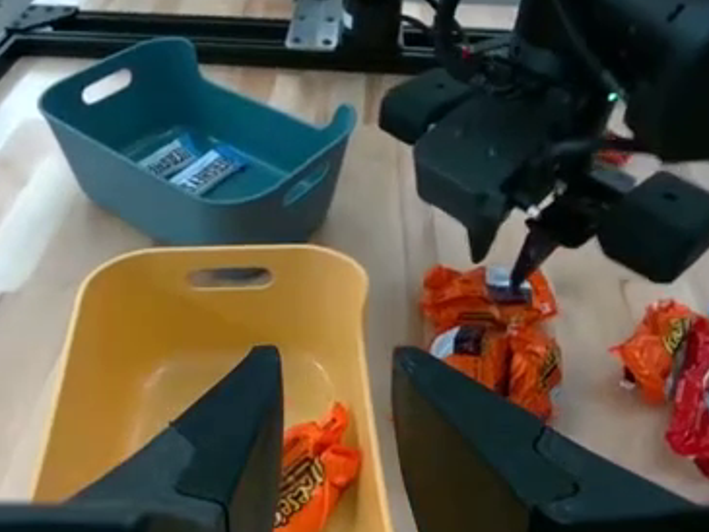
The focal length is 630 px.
**Question:** What depth does the camera see the orange packet at (313, 476) at? [inches]
**Answer:** It's about 11.7 inches away.

**Question:** Need to know if point (309, 509) is further from the camera than point (82, 154). (Y/N)
**Answer:** N

**Question:** Give me the depth of point (2, 496). [inches]
**Answer:** Looks like 11.7 inches.

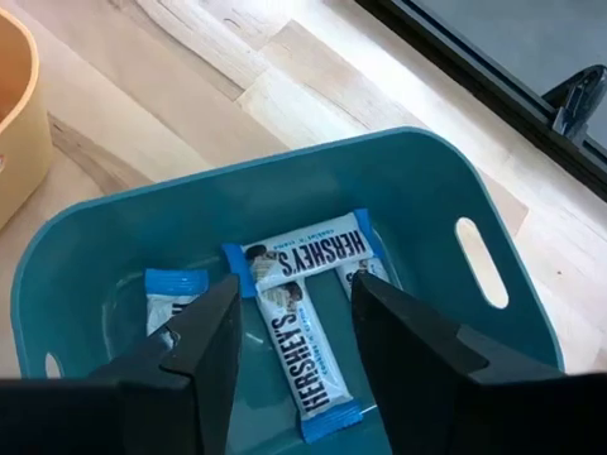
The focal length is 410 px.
**Question:** What depth does the camera see point (425, 229) at? [inches]
**Answer:** It's about 9.4 inches away.

**Question:** Need to know if the teal bin at (201, 218) is further from the camera than point (204, 343). (Y/N)
**Answer:** Y

**Question:** Give me the depth of point (385, 62). [inches]
**Answer:** Looks like 12.4 inches.

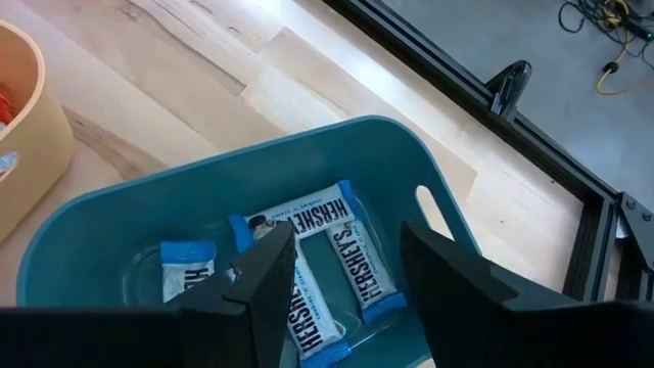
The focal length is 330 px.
**Question:** What depth does the camera see the teal bin at (216, 178) at? [inches]
**Answer:** It's about 6.8 inches away.

**Question:** Need to know if point (345, 100) is further from the camera than point (195, 277). (Y/N)
**Answer:** Y

**Question:** Give me the depth of point (266, 170). [inches]
**Answer:** Looks like 7.5 inches.

